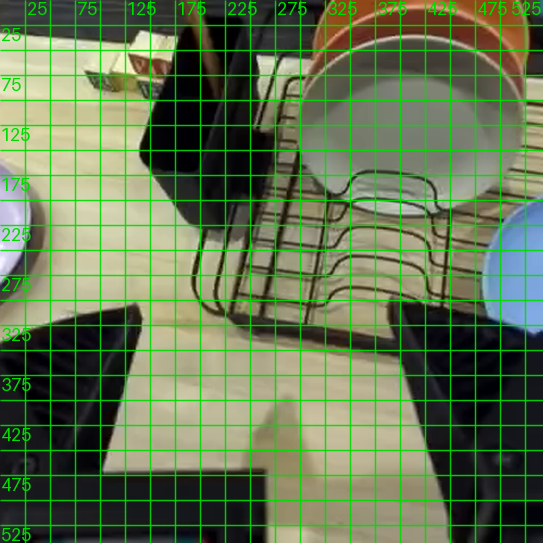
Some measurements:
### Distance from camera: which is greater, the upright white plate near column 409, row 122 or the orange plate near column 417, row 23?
The upright white plate.

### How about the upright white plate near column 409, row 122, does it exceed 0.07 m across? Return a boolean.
True

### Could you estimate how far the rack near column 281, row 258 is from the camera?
0.506 m.

